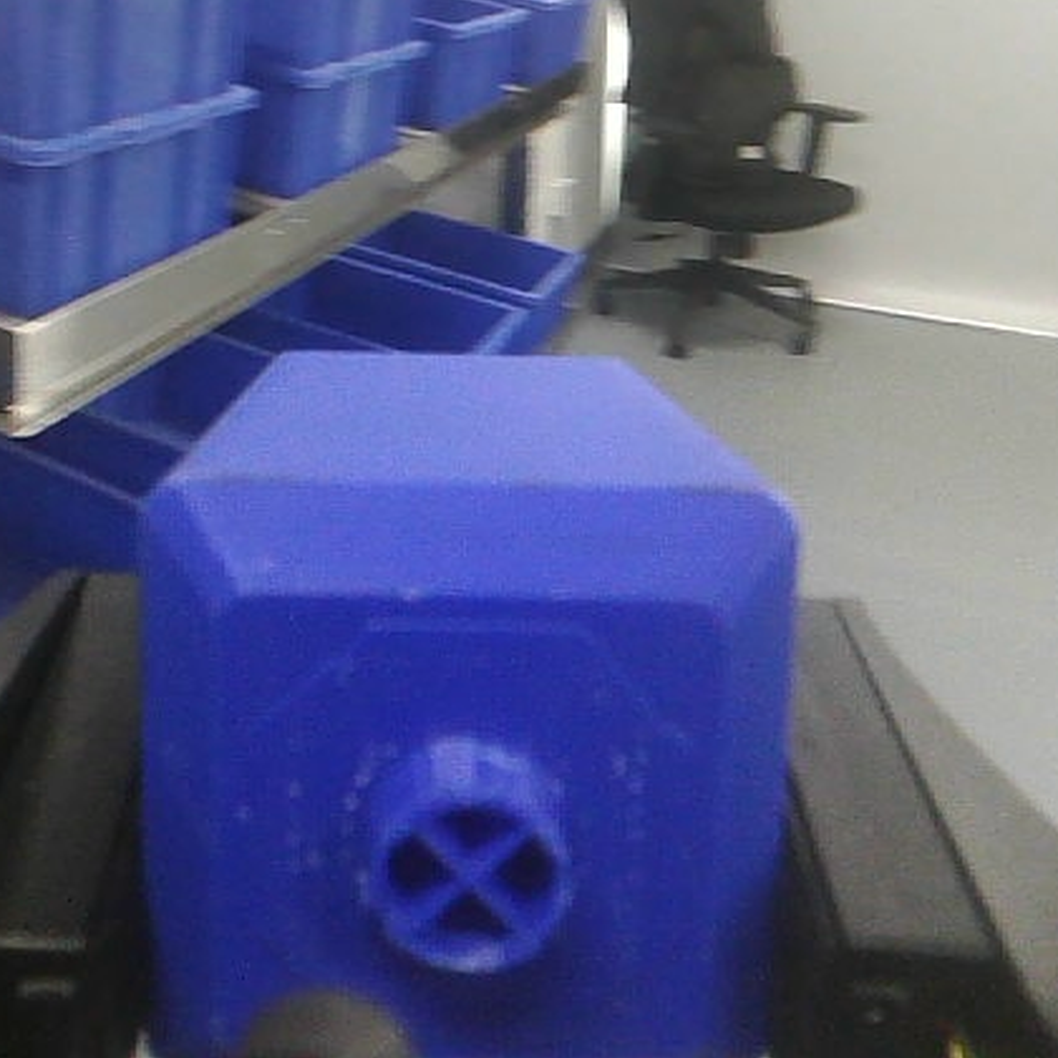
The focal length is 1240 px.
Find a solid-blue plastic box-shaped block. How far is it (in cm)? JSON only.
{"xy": [472, 560], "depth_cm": 7.9}
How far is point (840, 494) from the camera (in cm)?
284.5
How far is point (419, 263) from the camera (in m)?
2.438
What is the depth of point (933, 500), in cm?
281.3
